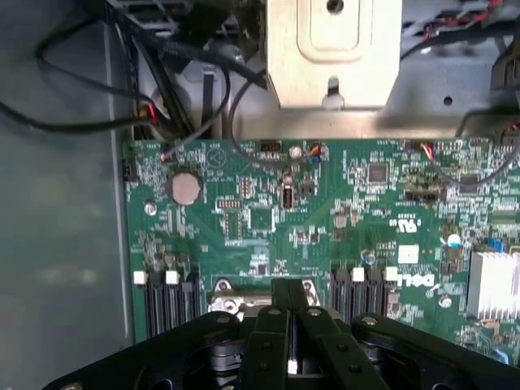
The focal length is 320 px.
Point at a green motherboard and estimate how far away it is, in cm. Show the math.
Location: (342, 215)
Opposite edges: (128, 231), (472, 253)
Size in pixels = sqrt((472 - 128)^2 + (253 - 231)^2) = 345 px
Real size ≈ 22.6 cm
Depth = focal length * real size / size in pixels = 320 * 22.6 / 345 = 21.0 cm
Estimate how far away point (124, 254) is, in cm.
20.9
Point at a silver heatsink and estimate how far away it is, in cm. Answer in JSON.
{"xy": [493, 292], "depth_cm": 19.9}
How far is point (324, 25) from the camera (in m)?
0.113
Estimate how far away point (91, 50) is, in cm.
17.2
